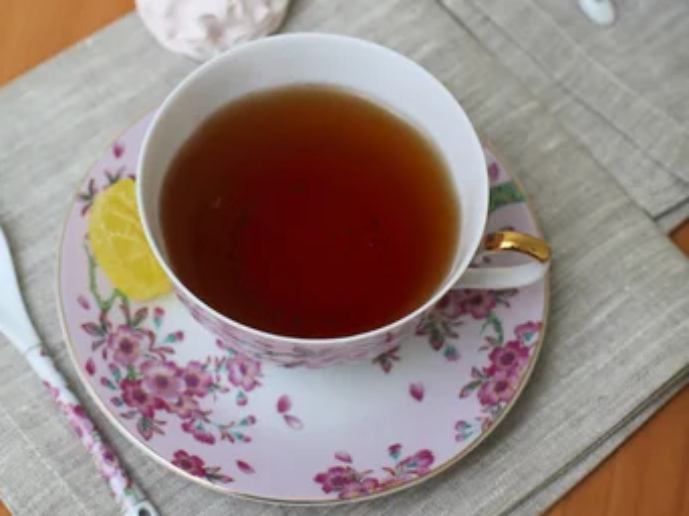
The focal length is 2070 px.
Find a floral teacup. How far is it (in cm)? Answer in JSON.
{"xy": [379, 89], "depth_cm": 60.7}
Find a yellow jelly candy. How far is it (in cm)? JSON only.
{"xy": [125, 244], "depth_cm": 61.3}
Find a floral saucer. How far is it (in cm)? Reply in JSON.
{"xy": [297, 404], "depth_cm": 59.5}
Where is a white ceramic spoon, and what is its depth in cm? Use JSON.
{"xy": [1, 305], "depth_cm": 62.8}
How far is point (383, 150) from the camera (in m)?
0.610
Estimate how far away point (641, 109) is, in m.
0.675
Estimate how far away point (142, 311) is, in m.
0.609
